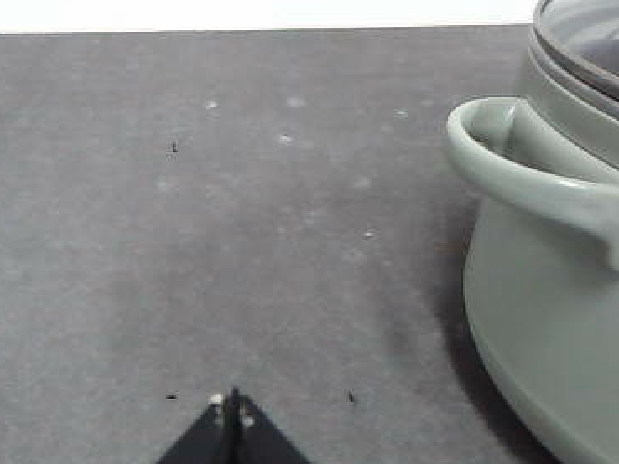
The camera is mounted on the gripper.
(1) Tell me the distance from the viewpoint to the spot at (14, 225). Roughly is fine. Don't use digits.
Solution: four hundred nineteen millimetres
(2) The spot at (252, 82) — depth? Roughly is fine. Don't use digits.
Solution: six hundred twenty-four millimetres
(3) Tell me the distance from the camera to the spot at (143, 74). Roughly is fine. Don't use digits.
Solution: six hundred thirty-four millimetres
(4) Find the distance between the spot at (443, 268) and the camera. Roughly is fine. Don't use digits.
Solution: four hundred one millimetres
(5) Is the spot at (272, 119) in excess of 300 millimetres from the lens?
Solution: yep
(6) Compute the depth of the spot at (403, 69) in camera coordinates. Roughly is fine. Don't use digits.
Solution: six hundred fifty-six millimetres
